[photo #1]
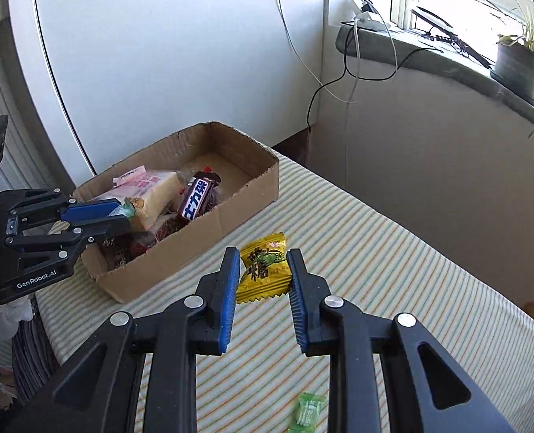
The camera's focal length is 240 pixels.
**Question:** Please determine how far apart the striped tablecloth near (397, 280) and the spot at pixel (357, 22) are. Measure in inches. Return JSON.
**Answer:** {"value_in": 22.8}

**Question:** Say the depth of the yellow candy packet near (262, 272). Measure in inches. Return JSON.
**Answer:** {"value_in": 4.2}

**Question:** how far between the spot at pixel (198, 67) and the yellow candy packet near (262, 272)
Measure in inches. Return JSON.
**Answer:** {"value_in": 15.6}

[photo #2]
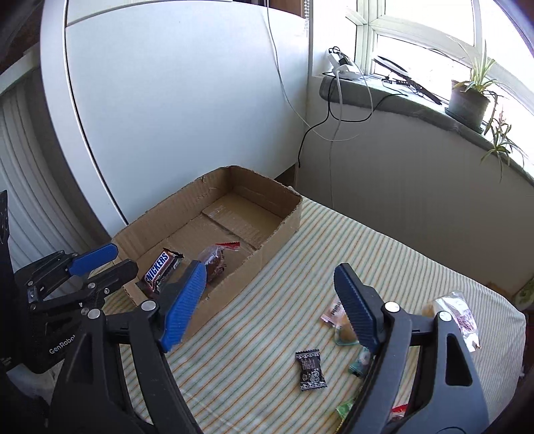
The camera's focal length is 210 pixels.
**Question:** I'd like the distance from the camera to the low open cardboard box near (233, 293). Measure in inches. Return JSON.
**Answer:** {"value_in": 9.3}

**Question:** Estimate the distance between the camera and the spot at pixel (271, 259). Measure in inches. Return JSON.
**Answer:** {"value_in": 11.4}

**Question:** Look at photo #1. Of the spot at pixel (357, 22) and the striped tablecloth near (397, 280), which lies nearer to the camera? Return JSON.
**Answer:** {"value": "striped tablecloth near (397, 280)"}

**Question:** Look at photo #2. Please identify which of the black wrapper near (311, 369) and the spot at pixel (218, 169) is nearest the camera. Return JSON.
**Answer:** {"value": "black wrapper near (311, 369)"}

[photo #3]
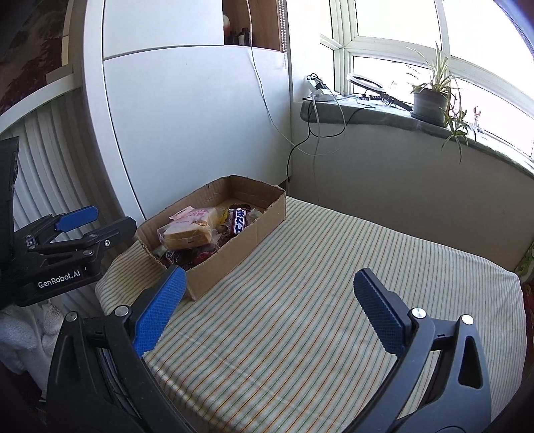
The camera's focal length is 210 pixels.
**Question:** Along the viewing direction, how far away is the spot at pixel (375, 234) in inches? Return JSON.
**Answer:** {"value_in": 14.2}

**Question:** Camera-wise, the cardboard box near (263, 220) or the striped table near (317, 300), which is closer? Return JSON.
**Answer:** {"value": "striped table"}

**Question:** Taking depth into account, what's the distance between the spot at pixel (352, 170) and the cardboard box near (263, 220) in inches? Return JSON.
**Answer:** {"value_in": 18.5}

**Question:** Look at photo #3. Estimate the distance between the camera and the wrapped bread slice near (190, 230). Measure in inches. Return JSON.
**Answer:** {"value_in": 11.7}

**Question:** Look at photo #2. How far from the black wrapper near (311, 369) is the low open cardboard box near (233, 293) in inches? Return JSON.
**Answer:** {"value_in": 5.1}

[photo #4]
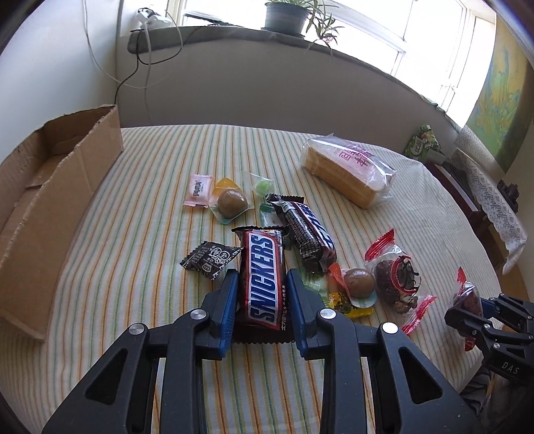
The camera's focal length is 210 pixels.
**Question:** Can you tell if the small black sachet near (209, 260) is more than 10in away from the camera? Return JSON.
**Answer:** {"value": false}

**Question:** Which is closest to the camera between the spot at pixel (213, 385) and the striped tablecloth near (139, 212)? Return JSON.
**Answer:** {"value": "spot at pixel (213, 385)"}

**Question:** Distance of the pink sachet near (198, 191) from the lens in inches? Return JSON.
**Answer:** {"value_in": 7.3}

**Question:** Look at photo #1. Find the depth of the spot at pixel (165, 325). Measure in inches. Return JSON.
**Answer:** {"value_in": 2.5}

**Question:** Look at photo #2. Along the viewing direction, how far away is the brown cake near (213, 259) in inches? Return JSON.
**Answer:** {"value_in": 9.7}

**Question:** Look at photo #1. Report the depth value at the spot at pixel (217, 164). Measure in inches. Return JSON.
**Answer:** {"value_in": 14.8}

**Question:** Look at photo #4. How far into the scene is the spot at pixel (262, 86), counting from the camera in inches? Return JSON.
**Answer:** {"value_in": 20.9}

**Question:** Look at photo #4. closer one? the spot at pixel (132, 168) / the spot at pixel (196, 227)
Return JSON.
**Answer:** {"value": "spot at pixel (196, 227)"}

